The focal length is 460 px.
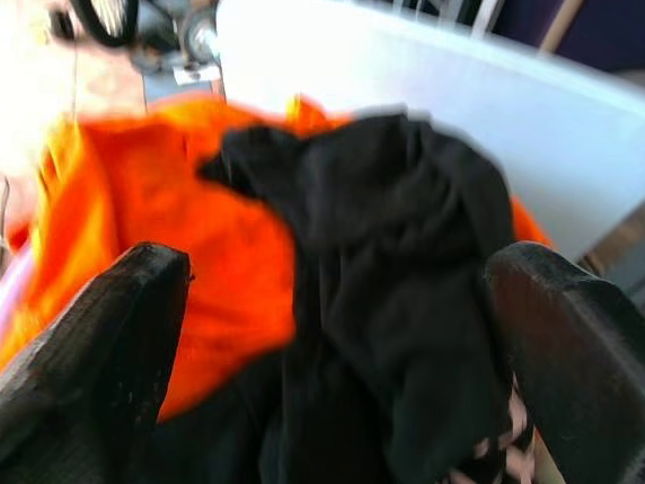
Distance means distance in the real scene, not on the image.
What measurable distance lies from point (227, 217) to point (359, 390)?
101 millimetres

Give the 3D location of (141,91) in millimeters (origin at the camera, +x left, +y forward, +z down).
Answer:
(525, 1298, -435)

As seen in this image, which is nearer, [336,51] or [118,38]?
[336,51]

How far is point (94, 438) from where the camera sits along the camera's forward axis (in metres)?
0.06

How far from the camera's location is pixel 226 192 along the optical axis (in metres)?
0.23

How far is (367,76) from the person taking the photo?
33.7 cm

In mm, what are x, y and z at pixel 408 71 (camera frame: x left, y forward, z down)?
(-61, 323, -121)

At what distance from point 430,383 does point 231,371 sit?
79 mm

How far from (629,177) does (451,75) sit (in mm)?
137

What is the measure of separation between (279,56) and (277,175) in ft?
0.56

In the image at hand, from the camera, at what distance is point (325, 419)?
17.7 cm

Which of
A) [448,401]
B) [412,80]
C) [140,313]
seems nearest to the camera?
[140,313]

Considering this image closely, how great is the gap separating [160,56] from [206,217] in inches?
51.32

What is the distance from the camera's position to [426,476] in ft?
0.56

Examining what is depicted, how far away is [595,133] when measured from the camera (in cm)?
30.0

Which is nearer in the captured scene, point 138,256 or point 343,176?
point 138,256

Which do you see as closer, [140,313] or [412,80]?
[140,313]

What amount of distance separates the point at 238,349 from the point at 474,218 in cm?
12.0

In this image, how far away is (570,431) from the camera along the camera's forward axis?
7.5 cm

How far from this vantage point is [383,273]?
20.2cm

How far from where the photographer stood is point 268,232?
0.22 m

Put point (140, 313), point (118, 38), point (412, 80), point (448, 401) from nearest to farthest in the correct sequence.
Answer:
point (140, 313)
point (448, 401)
point (412, 80)
point (118, 38)

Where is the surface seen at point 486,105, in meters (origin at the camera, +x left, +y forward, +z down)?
(-0.113, 0.316, -0.094)
